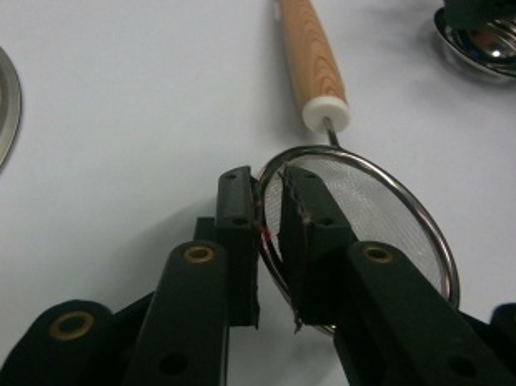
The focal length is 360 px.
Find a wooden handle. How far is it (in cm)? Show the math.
Position in the image: (315, 74)
Edge pixels: (288, 64), (331, 53)
Size in pixels = √((331 - 288)² + (64 - 53)²) = 44 px
True size ≈ 1.9 cm
Distance = focal length × true size / size in pixels = 360 × 1.9 / 44 = 15.5 cm
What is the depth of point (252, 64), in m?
0.186
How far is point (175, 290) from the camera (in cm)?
6.0
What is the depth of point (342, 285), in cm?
7.3
